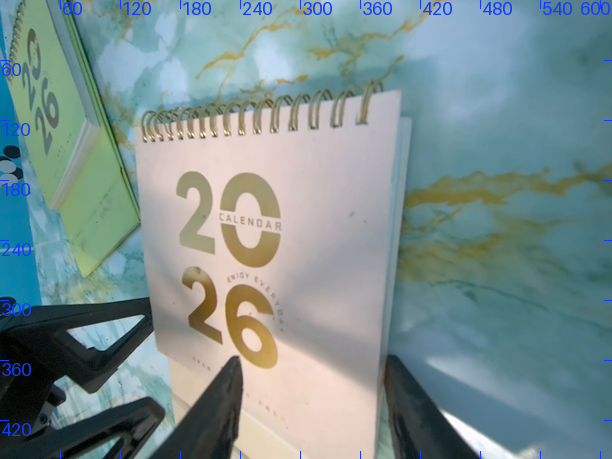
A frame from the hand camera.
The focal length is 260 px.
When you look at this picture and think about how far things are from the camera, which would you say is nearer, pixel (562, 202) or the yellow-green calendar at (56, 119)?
Pixel (562, 202)
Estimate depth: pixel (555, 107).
2.5 inches
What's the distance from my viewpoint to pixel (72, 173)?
8.8 inches
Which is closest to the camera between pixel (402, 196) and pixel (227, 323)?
Pixel (402, 196)
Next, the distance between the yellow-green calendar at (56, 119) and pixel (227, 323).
9.5 inches
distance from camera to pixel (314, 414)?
4.2 inches
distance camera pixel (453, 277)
3.2 inches
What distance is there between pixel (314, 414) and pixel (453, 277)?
2.9 inches
